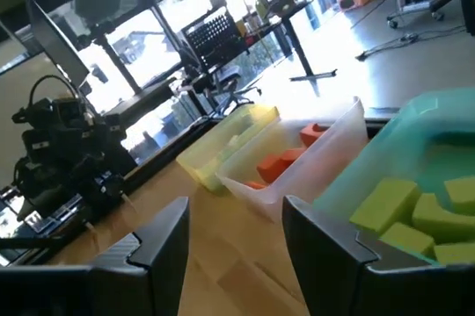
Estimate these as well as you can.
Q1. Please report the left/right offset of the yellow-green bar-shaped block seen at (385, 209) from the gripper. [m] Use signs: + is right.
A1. +0.141

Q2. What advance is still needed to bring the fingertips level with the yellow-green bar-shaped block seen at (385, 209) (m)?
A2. 0.120

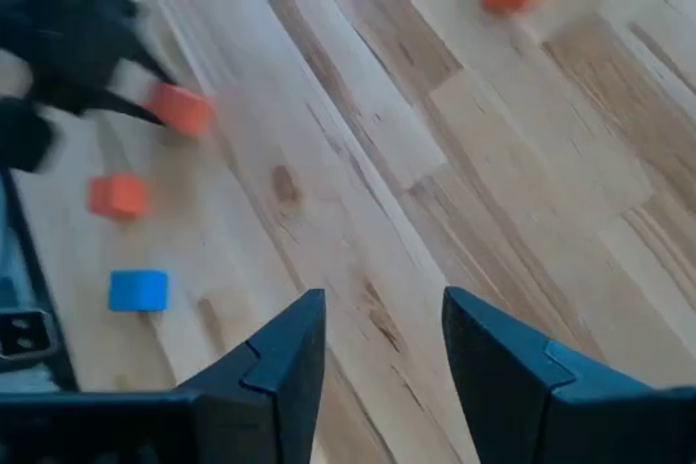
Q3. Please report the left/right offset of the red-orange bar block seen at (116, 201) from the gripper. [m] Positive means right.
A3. -0.200

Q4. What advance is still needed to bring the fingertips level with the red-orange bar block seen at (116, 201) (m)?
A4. 0.231

